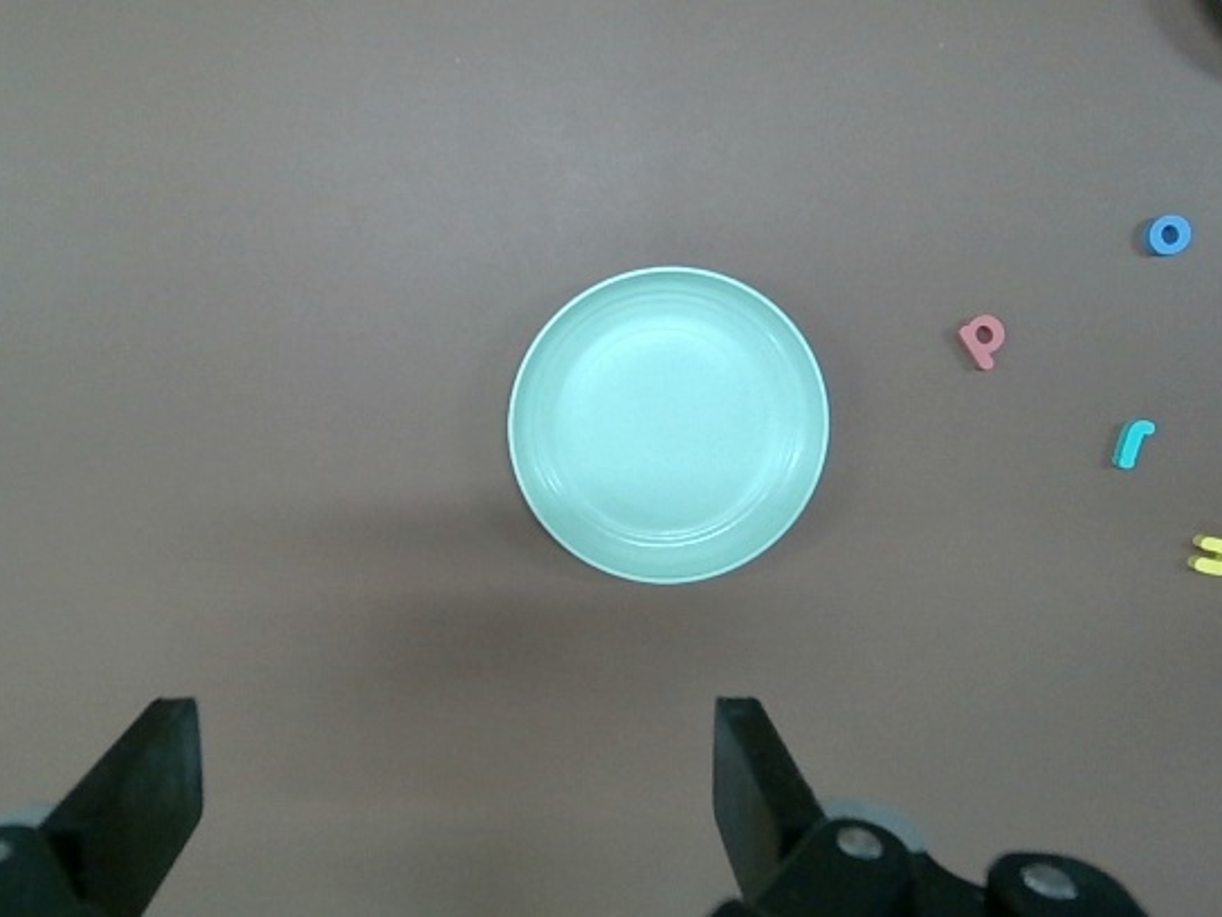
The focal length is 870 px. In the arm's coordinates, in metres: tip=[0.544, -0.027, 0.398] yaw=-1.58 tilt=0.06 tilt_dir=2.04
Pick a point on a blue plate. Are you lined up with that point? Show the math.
Blue plate: at (670, 394)
Where the gripper would land: (530, 416)
Offset right in the picture ≈ 0.089 m
Offset up in the picture ≈ 0.010 m
Picture right, in the arm's axes = (cos(yaw), sin(yaw)) = (cos(-1.58), sin(-1.58)) = (-0.009, -1.000)
Picture up, in the arm's axes = (-sin(yaw), cos(yaw)) = (1.000, -0.009)
Move = offset right · picture right + offset up · picture up = 0.089 · (-0.009, -1.000) + 0.010 · (1.000, -0.009) = (0.009, -0.089) m
New position = tip + move = (0.544, -0.027) + (0.009, -0.089) = (0.553, -0.116) m
Length of the move = √(0.009² + (-0.089)²) = 0.089 m
Lined up (within 0.02 m)? 0.089 ≥ 0.02, so no
